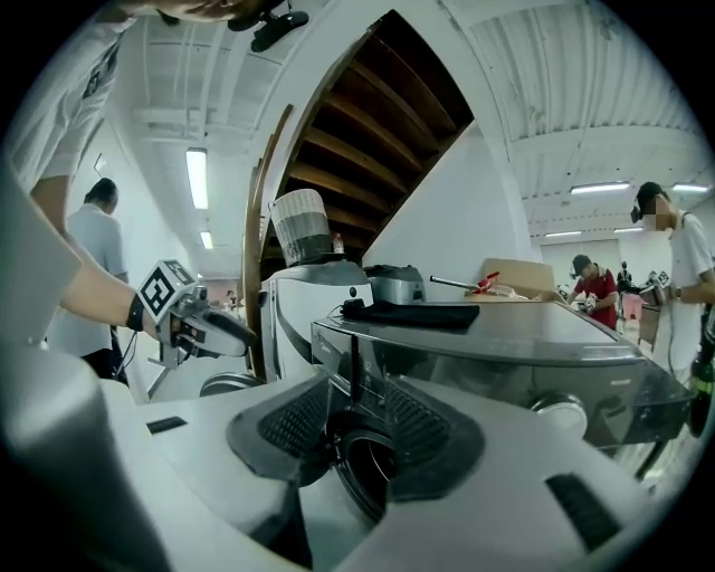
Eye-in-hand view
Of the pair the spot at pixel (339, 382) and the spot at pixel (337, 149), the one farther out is the spot at pixel (337, 149).
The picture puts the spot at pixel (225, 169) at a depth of 5 feet.
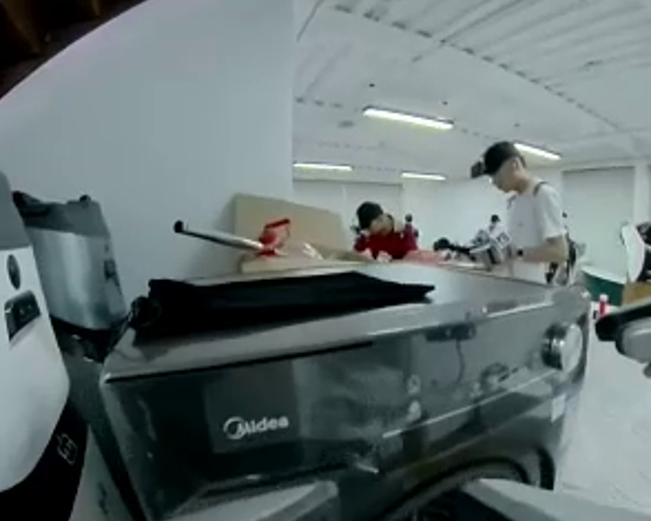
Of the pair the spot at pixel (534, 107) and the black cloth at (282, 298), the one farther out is the spot at pixel (534, 107).
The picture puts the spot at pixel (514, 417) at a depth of 1 foot.
